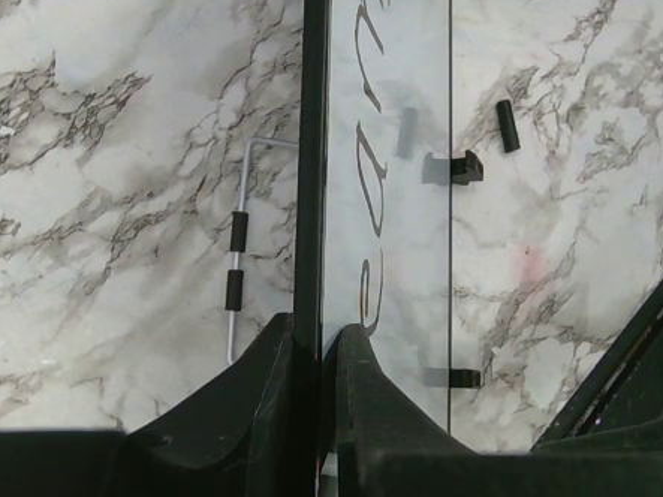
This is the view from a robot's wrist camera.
In this photo, of pixel (346, 223) and pixel (301, 358), the more distant one is pixel (346, 223).
Looking at pixel (9, 276) and pixel (379, 48), what sits nearer the lens is pixel (379, 48).
Pixel (92, 237) is at a depth of 35.8 cm.
